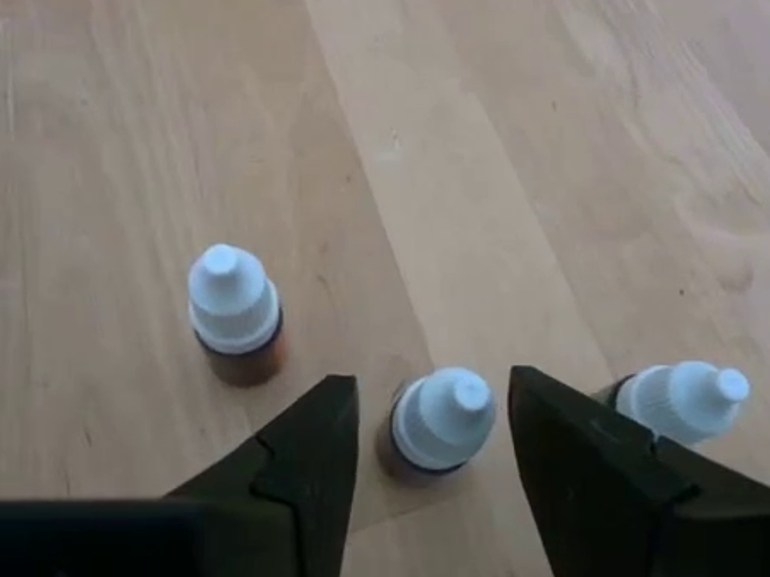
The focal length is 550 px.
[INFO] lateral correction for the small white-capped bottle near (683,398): 1.8 inches to the right
